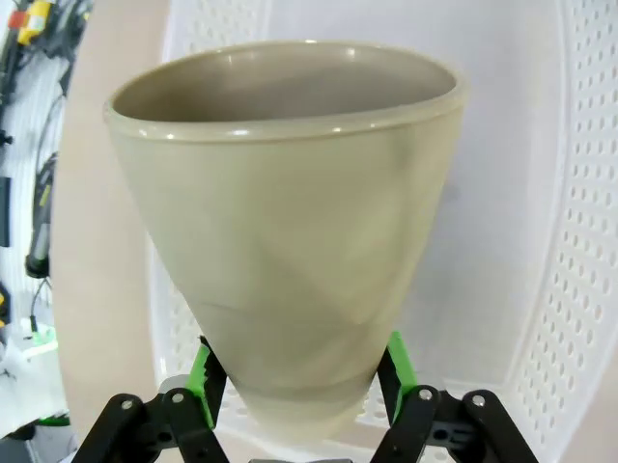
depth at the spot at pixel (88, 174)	27 cm
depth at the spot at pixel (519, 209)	18 cm
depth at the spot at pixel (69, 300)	29 cm
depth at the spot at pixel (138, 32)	24 cm
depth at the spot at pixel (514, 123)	17 cm
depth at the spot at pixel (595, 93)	15 cm
